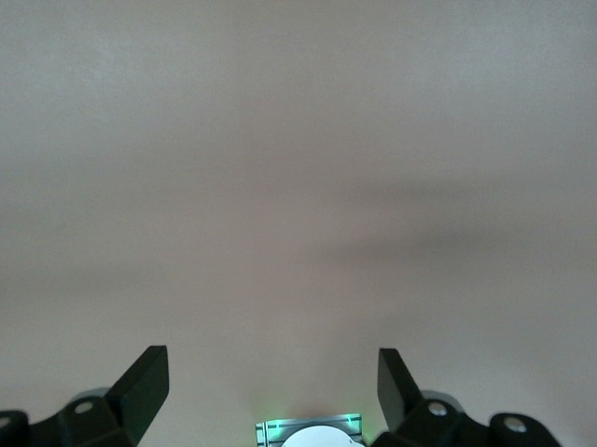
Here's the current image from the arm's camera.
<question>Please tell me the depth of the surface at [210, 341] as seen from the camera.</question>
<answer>593 mm.</answer>
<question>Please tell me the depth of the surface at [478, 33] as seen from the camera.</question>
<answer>486 mm.</answer>
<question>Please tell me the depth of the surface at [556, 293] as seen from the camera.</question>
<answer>613 mm.</answer>
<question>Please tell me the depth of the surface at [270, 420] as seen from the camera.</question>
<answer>649 mm.</answer>
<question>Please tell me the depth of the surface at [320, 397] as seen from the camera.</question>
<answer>642 mm.</answer>
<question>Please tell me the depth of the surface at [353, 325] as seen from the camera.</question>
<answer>603 mm.</answer>
